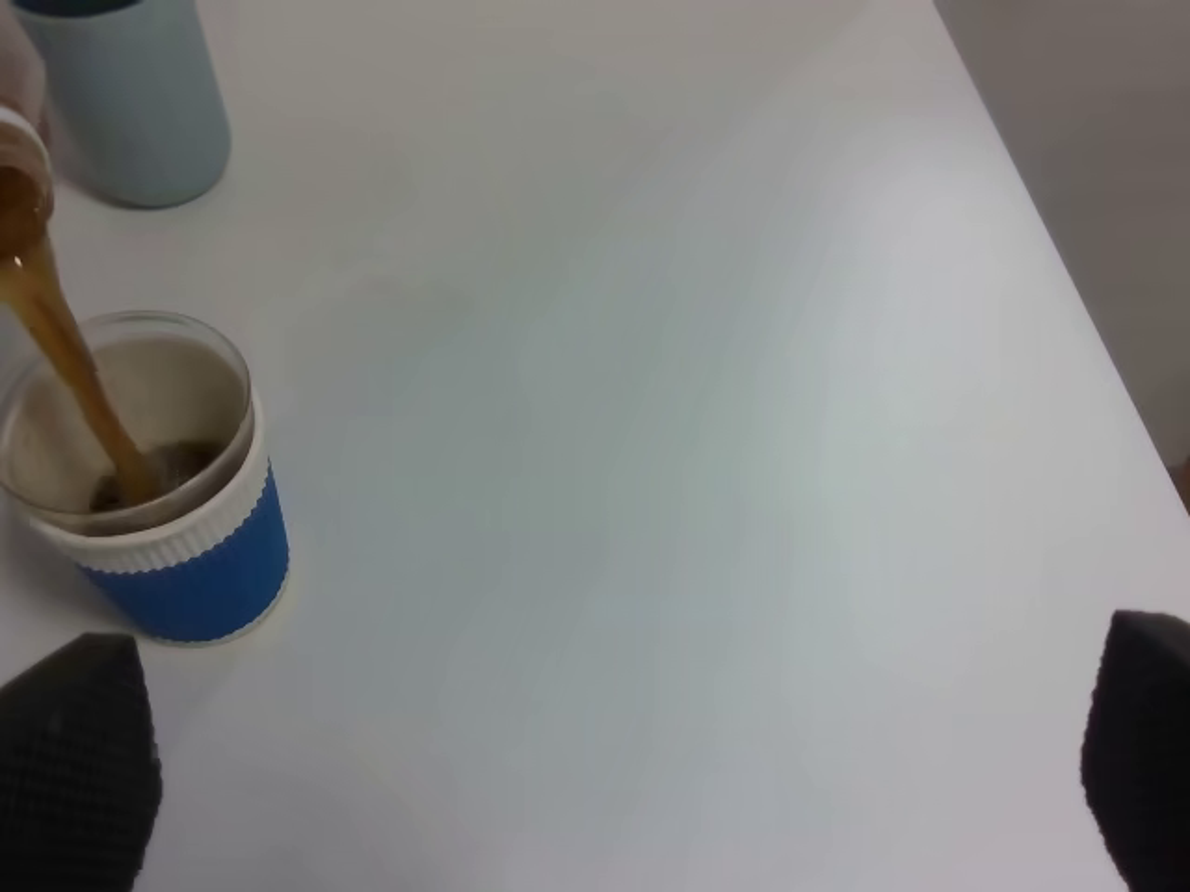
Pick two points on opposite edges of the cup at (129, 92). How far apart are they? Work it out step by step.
Physical size ≈ 6.4 cm
Opposite edges: (57, 113), (213, 69)
Size in pixels = √((213 − 57)² + (113 − 69)²) = 162 px
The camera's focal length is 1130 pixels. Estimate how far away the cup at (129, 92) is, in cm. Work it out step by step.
Distance = focal length × physical size / size in pixels = 1130 × 6.4 / 162 = 44.6 cm
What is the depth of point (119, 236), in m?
0.49
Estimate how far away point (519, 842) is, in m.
0.34
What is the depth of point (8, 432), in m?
0.31
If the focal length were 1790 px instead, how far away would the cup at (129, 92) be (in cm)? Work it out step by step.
Distance = focal length × physical size / size in pixels = 1790 × 6.4 / 162 = 70.7 cm
